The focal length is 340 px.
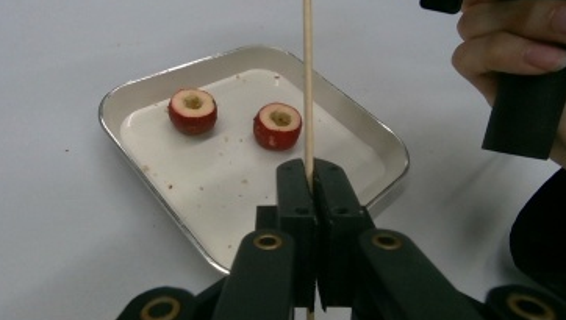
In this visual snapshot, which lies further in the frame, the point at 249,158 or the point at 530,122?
the point at 249,158

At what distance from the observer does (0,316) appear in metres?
0.130

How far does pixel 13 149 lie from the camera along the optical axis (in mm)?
180

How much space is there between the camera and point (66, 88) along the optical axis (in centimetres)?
21.8

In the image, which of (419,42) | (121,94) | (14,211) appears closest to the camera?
(14,211)

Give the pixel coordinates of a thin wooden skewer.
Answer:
(308,63)

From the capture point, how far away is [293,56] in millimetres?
264

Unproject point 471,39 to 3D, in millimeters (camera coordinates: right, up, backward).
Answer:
(79, 50, -145)

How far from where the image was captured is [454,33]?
1.335ft

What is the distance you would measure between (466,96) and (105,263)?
1.053 feet

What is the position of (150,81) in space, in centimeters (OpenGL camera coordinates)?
(-8.4, 5.0, -21.4)

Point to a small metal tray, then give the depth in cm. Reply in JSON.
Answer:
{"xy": [119, 108], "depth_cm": 20.3}

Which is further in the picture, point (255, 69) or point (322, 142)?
point (255, 69)

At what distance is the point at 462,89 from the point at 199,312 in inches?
13.34

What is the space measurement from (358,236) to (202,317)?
0.118ft

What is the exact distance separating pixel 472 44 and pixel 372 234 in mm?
110

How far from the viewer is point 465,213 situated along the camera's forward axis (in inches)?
8.75

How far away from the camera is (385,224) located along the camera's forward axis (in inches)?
7.97

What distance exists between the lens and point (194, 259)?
0.162 metres
